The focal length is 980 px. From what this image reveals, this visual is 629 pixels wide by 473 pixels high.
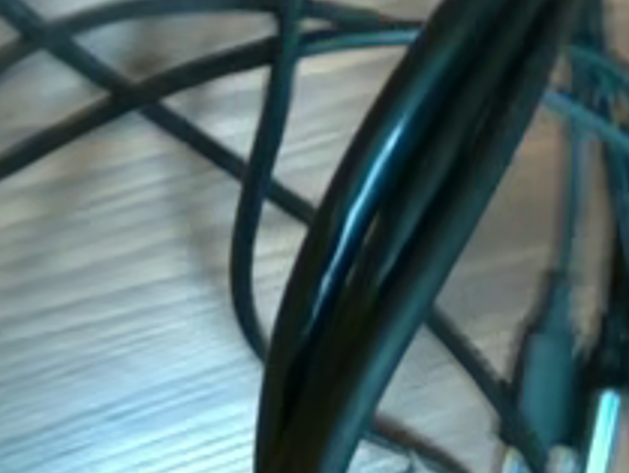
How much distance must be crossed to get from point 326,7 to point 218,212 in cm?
5.5

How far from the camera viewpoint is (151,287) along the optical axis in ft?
0.771

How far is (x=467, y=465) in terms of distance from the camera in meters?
0.276

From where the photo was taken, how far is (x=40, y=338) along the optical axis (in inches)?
9.06

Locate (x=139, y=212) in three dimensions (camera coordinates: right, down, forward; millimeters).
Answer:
(-41, -6, 230)

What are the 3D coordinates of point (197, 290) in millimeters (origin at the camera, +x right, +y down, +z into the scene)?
(-29, 13, 239)

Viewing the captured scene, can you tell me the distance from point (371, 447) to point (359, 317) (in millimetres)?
187

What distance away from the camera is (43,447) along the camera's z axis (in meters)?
0.237

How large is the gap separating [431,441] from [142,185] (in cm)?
10.7

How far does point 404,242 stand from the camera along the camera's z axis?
8.4cm

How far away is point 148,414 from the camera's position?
0.243m

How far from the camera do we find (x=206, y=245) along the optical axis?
0.237 m

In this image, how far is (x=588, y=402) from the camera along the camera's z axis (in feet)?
0.670

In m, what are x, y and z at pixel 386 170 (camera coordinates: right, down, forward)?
(0.006, -0.006, 0.084)

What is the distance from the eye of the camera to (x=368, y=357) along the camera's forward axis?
0.085 metres

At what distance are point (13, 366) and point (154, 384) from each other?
34 millimetres

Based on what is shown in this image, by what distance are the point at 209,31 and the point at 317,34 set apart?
1.03 inches

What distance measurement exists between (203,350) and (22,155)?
0.214ft
